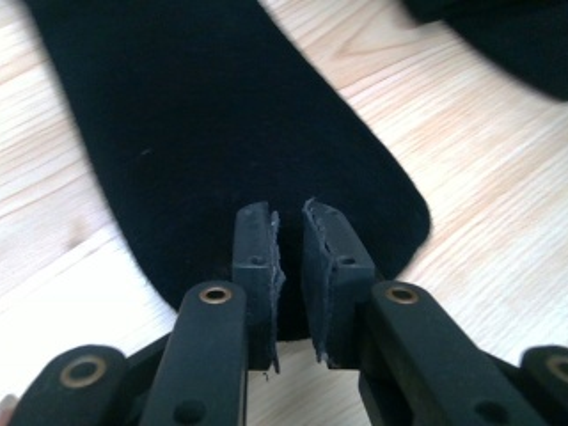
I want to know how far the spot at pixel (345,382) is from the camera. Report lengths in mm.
109 millimetres
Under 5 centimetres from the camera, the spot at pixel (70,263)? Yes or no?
No
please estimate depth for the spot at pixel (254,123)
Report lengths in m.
0.116 metres
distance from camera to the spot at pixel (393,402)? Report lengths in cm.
6.7 centimetres
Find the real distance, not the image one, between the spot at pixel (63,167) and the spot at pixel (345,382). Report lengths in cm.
10.8 centimetres
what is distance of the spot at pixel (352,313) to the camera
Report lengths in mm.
77 millimetres
